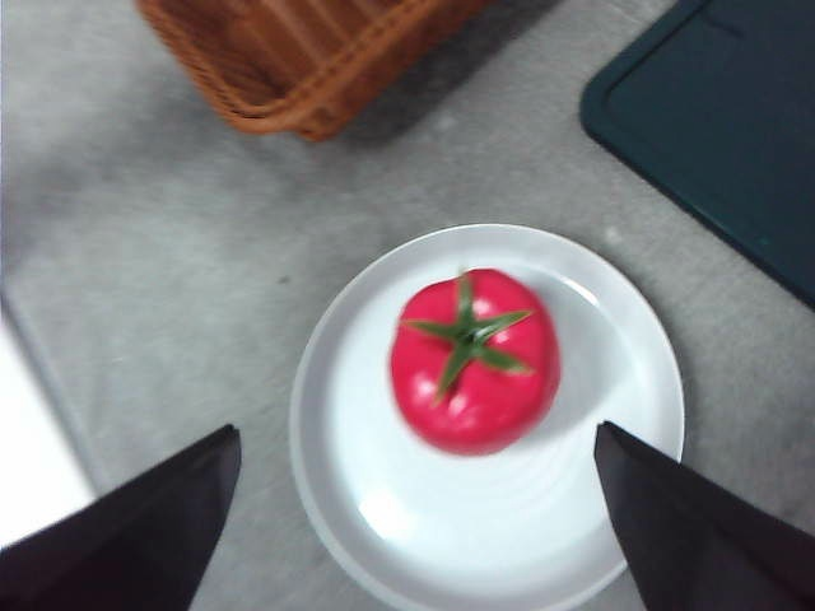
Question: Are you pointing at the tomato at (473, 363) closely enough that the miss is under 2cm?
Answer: no

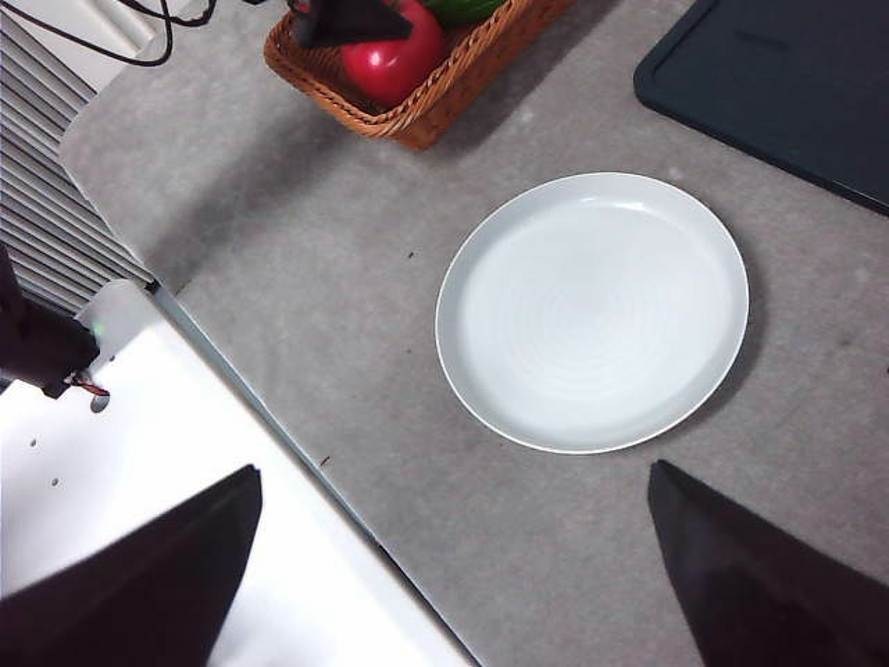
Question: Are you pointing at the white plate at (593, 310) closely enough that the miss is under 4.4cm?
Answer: no

